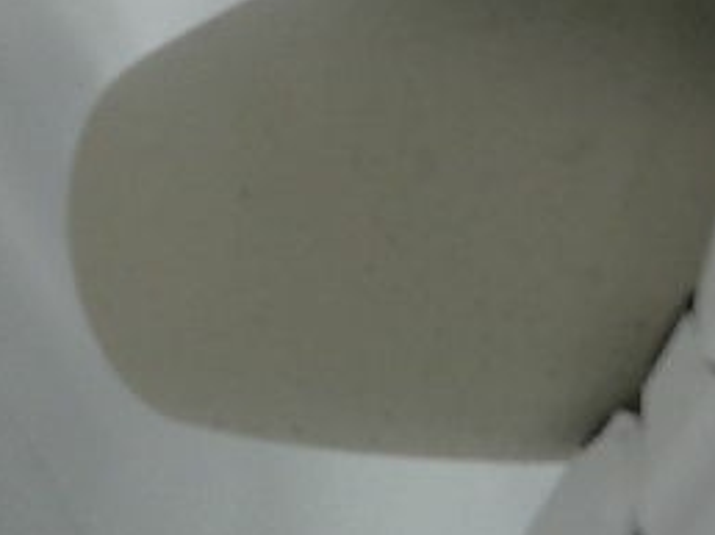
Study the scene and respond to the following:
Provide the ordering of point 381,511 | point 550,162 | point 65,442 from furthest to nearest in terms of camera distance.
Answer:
1. point 381,511
2. point 65,442
3. point 550,162

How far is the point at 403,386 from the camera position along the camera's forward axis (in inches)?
5.14

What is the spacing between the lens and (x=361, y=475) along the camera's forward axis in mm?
538

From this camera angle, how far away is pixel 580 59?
0.374ft

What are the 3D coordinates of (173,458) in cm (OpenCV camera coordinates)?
(-5.7, 5.9, 42.4)

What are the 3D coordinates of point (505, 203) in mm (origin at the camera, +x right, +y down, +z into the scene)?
(14, -6, 118)

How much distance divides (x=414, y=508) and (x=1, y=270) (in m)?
0.279

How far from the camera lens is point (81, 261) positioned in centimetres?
15.2

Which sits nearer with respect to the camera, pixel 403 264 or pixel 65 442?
pixel 403 264

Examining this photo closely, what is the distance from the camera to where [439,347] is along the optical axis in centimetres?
12.6

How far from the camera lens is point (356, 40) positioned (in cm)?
12.9

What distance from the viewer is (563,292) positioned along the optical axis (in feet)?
0.386

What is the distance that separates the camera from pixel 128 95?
0.151 meters

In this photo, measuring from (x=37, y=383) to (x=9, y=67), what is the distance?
86 mm

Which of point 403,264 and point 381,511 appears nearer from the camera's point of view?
point 403,264

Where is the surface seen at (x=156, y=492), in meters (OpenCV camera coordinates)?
(-0.061, 0.068, 0.417)

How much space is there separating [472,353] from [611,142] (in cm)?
2.5

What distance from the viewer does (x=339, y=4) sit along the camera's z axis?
0.133 m

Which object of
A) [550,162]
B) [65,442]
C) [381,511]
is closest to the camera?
[550,162]

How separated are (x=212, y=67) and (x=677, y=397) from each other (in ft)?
0.220

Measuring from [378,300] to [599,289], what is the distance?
0.023 m
